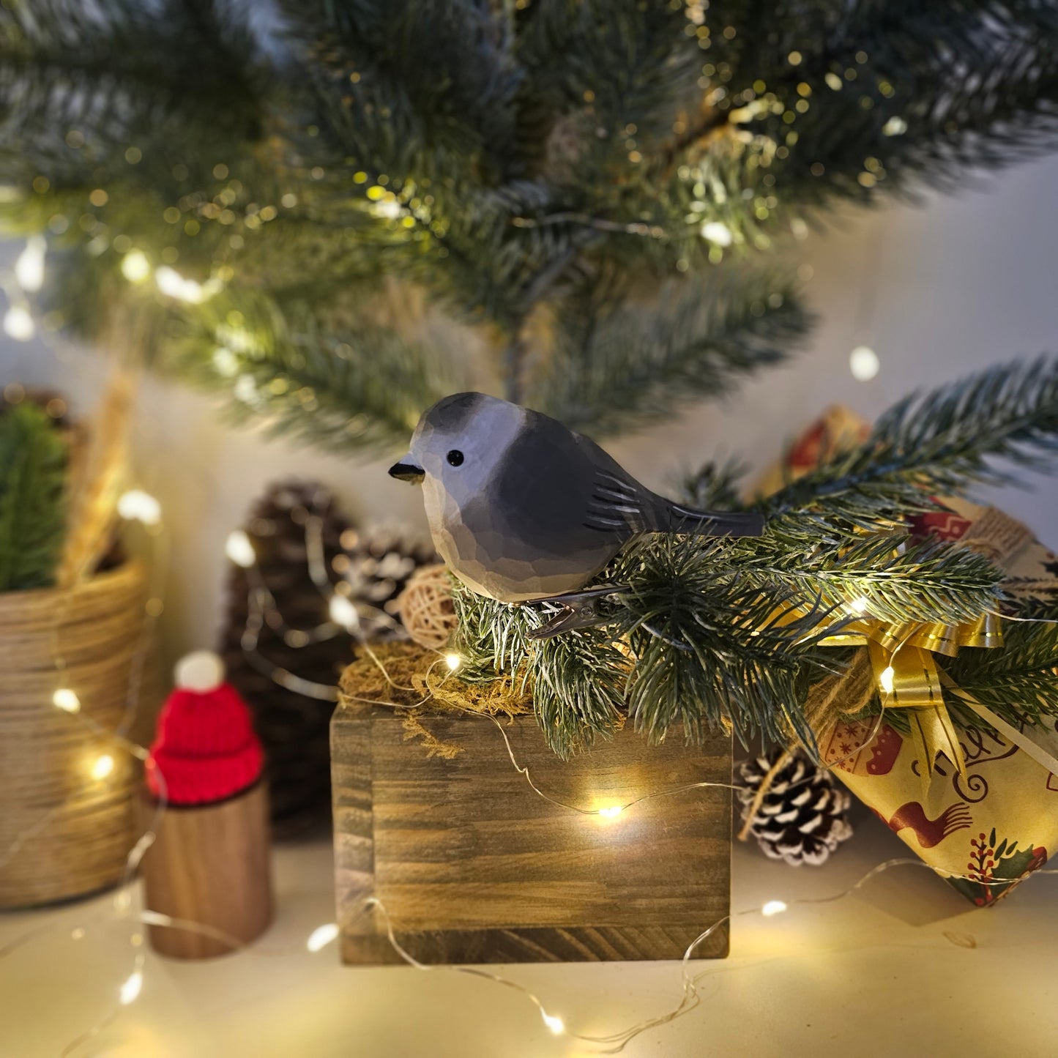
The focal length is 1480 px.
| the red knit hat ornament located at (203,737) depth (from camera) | 49.2 cm |
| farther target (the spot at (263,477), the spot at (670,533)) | the spot at (263,477) |
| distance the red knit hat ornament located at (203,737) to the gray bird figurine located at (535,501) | 17.1 cm |
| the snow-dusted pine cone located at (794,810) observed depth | 48.1 cm |
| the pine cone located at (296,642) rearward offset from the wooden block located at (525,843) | 16.2 cm |
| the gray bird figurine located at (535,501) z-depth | 38.6 cm |
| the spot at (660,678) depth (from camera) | 39.3 cm |
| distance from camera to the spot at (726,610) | 40.0 cm |
